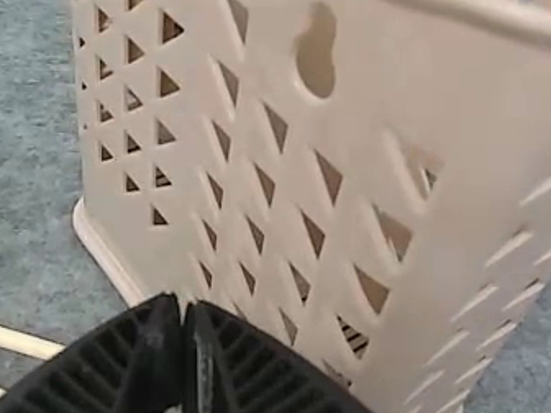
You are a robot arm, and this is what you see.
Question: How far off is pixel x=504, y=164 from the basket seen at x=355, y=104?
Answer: Approximately 25 mm

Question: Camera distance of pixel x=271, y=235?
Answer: Approximately 159 mm

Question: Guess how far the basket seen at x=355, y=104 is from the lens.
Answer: Approximately 121 mm

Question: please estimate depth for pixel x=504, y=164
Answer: Approximately 112 mm

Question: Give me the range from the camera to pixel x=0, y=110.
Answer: Approximately 297 mm

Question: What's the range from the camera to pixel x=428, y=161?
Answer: Approximately 116 mm

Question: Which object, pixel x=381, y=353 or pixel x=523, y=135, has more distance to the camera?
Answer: Pixel x=381, y=353

